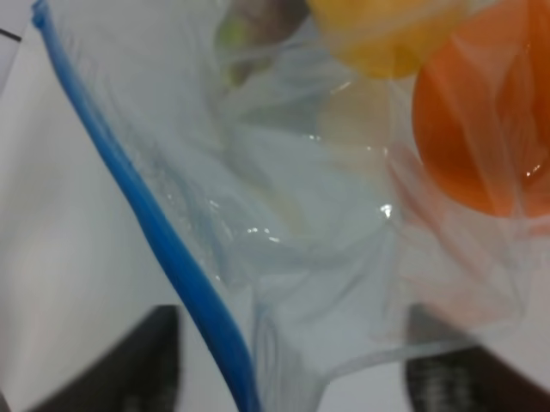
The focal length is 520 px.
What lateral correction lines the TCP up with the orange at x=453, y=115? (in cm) 8.2 centimetres right to line up with the orange at x=453, y=115.
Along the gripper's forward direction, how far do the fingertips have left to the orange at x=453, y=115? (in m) About 0.135 metres.
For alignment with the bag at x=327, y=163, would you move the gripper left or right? Going by the photo, right.
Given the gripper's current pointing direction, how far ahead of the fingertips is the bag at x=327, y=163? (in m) That'd be 0.194 metres.
